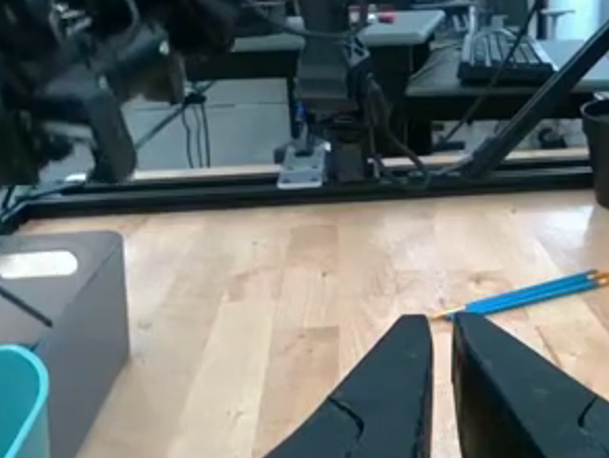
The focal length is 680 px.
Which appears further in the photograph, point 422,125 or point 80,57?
point 422,125

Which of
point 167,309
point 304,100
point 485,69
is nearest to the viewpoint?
point 167,309

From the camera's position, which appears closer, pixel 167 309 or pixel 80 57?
pixel 80 57

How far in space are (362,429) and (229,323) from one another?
45.6 centimetres

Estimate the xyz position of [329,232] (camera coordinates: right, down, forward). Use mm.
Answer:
(27, 3, 673)

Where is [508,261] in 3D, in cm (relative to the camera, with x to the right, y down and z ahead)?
(17.8, 2.8, 57.3)

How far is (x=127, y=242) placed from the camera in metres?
0.69

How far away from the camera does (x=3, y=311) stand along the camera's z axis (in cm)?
49.6

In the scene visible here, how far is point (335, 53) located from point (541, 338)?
38.3 centimetres

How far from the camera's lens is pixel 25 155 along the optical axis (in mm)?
389

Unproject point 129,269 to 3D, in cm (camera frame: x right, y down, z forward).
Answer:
(-15.5, 3.6, 62.8)

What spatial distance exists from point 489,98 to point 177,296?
64.5 centimetres

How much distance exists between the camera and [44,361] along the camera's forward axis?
0.35 m

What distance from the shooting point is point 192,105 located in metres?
1.30

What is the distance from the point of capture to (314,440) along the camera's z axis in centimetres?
6.6

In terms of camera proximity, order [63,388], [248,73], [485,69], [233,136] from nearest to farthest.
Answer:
[63,388] < [485,69] < [248,73] < [233,136]

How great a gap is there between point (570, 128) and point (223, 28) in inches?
21.76

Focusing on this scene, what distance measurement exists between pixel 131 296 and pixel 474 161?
1.321ft

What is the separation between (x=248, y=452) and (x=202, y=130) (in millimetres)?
1034

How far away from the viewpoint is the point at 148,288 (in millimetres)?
586

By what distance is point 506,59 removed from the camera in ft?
3.39

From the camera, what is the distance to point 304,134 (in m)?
0.92

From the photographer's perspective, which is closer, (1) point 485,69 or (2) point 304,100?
(2) point 304,100
